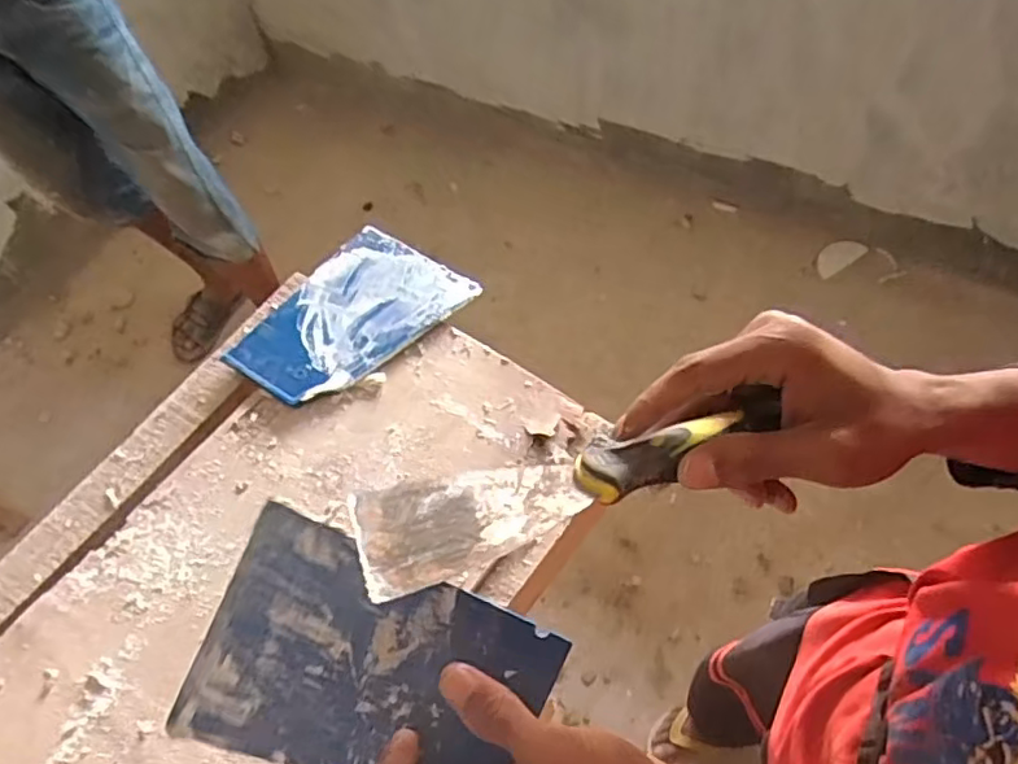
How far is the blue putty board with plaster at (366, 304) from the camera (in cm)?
50.1
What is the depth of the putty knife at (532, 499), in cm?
29.7
